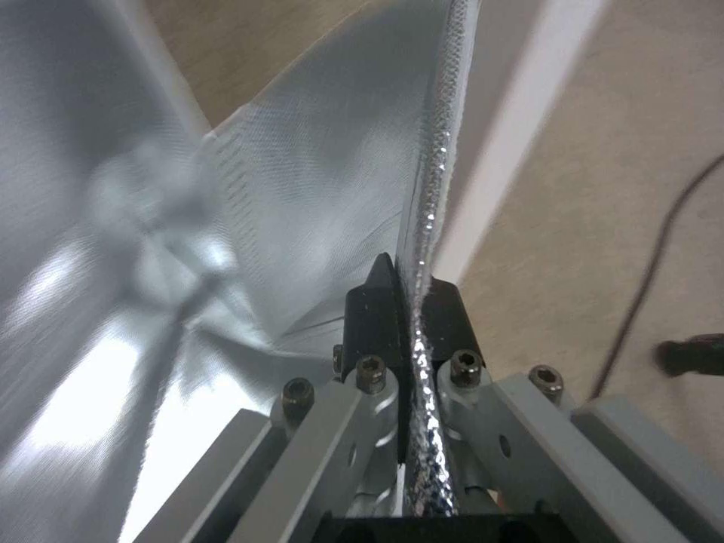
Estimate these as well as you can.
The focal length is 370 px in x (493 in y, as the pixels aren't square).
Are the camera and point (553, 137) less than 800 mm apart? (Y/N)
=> Y
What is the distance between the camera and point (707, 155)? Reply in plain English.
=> The z-distance from the camera to point (707, 155) is 704 mm.
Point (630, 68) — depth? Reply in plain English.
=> Point (630, 68) has a depth from the camera of 780 mm.
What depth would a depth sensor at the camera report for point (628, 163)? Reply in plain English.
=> The z-distance from the camera to point (628, 163) is 638 mm.
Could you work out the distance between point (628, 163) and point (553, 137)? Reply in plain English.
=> The direct distance between point (628, 163) and point (553, 137) works out to 151 mm.
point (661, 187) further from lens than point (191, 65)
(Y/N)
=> Y
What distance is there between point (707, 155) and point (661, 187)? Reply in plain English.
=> The distance separating point (707, 155) and point (661, 187) is roughly 175 mm.
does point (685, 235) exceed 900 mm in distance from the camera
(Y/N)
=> N
